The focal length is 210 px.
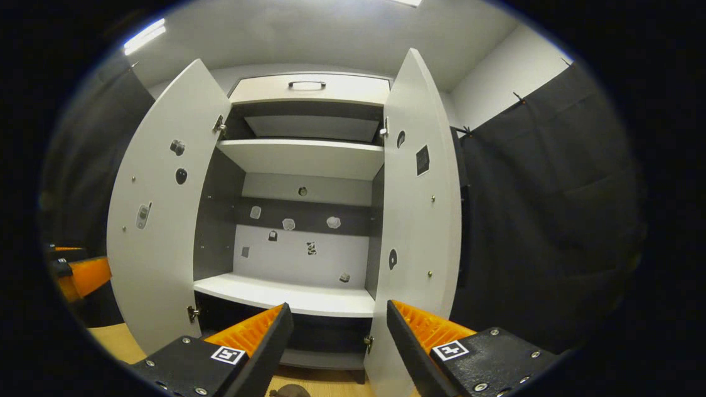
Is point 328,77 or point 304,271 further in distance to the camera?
point 304,271

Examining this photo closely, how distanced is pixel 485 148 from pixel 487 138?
0.069 metres

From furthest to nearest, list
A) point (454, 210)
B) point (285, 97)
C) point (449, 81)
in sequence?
point (449, 81) → point (285, 97) → point (454, 210)

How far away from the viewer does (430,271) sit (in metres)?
0.198

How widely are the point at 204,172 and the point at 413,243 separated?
52.7 cm

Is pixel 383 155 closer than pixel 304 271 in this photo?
Yes

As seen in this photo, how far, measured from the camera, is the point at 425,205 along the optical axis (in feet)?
0.803

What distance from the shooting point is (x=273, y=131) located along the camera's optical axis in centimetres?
69.7

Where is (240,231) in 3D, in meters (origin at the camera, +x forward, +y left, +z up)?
(0.683, 0.438, -0.143)

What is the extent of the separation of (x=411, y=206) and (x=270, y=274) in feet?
2.049

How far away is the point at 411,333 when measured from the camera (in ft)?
0.300

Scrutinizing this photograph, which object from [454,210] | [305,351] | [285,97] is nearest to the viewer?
[454,210]

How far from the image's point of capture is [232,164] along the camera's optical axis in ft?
1.941

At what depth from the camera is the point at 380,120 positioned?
1.982 ft

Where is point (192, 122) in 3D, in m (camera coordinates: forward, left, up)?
(0.326, 0.369, 0.213)

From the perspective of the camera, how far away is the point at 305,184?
0.757 meters

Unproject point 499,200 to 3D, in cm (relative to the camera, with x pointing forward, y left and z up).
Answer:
(80.5, -72.9, 0.2)

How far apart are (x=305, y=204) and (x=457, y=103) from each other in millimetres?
2106

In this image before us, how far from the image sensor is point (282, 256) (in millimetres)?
683

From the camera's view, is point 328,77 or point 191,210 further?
point 328,77

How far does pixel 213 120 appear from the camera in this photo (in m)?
0.406

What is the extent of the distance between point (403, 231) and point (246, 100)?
60.2 centimetres

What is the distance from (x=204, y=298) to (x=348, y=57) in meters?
2.502
